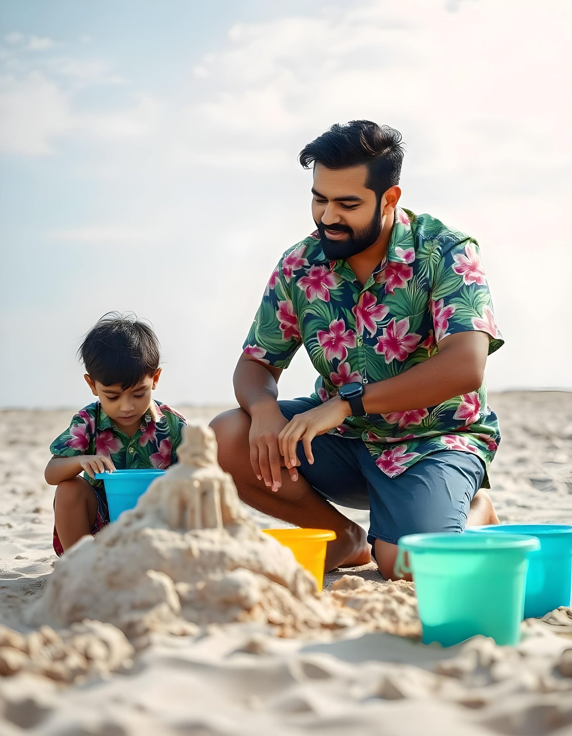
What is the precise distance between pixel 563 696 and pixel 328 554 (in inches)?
70.8

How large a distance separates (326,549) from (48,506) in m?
2.75

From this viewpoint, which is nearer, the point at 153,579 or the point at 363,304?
the point at 153,579

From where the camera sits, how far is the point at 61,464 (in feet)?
9.65

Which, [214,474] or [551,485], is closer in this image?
[214,474]

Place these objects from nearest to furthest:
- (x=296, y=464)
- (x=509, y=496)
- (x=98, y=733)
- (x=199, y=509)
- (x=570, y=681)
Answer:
(x=98, y=733), (x=570, y=681), (x=199, y=509), (x=296, y=464), (x=509, y=496)

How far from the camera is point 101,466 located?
9.04 ft

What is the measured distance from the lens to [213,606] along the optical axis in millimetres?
1783

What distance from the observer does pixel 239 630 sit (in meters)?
1.72

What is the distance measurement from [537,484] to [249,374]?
3.20 m

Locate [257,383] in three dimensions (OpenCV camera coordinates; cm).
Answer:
(-12, 7, 327)

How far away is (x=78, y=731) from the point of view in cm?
125

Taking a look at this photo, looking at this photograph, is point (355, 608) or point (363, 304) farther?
point (363, 304)

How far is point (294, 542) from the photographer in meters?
2.30

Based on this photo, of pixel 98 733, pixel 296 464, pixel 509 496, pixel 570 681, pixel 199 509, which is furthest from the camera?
pixel 509 496

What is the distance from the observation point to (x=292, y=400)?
3480mm

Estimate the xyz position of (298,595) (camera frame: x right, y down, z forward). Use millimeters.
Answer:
(30, 564, 1947)

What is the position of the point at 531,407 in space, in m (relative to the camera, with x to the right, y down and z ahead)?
(4.56, 0.74, 14.63)

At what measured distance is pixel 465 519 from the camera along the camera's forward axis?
2904mm

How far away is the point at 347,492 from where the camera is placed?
11.3ft

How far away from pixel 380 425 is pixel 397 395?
1.26ft

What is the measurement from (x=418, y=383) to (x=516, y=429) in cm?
813

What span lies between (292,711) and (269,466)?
5.33 feet
